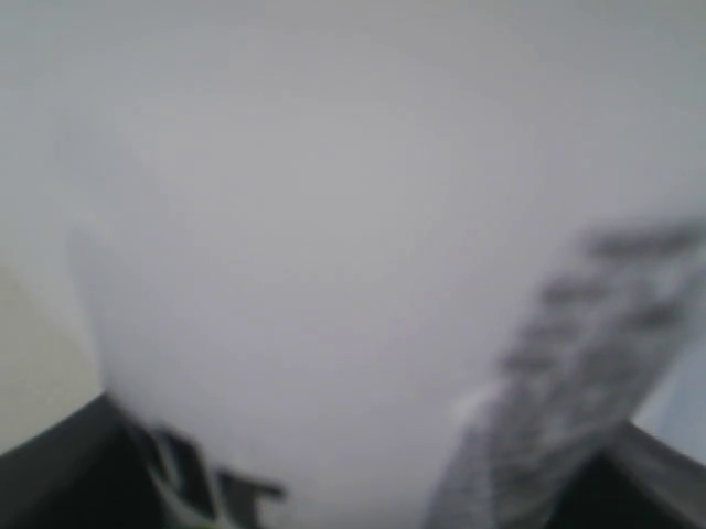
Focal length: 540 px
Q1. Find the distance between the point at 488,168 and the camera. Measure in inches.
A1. Approximately 8.8 in.

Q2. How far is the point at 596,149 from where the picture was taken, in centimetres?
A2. Approximately 22.5 cm.

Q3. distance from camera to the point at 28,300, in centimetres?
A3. Approximately 21.1 cm.

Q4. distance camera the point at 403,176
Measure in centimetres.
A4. Approximately 22.6 cm.

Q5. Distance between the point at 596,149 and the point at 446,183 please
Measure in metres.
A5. Approximately 0.064 m.

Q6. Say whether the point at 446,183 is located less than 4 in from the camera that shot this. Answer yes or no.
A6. No.

